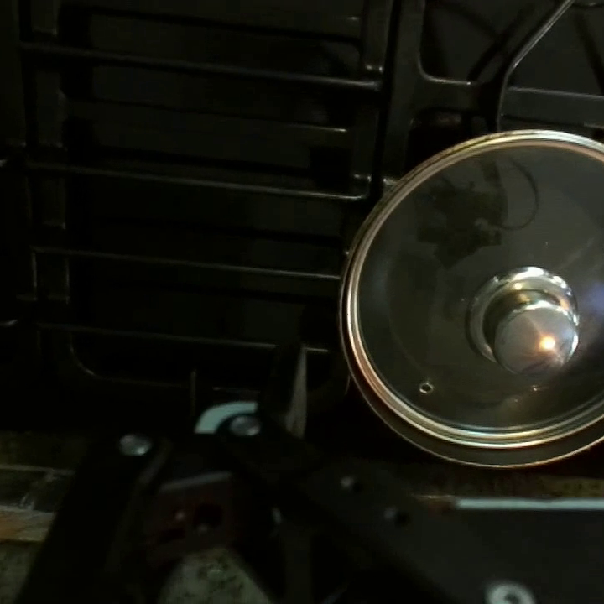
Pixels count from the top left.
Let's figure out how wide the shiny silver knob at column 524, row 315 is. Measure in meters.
Approx. 0.057 meters.
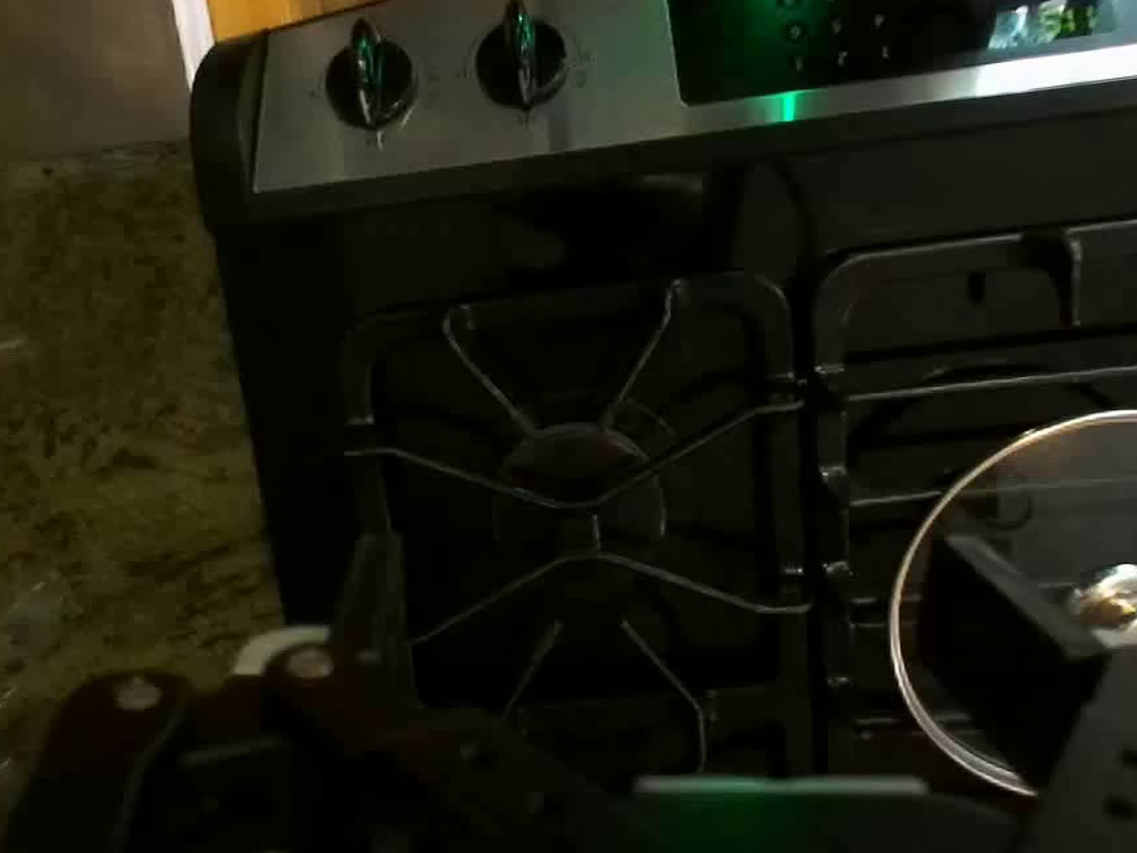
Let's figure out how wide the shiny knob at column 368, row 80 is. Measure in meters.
Approx. 0.044 meters.
